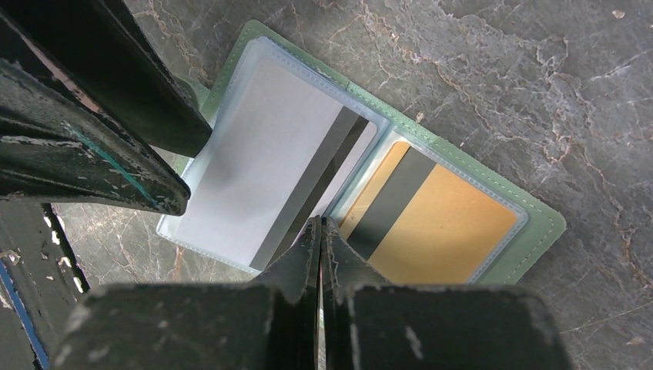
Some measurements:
The fingertips would come level with the sage-green card holder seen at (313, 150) after a forward move of 2.3 cm.
The arm's lateral step to align the jaws with the sage-green card holder is 0.3 cm to the left.
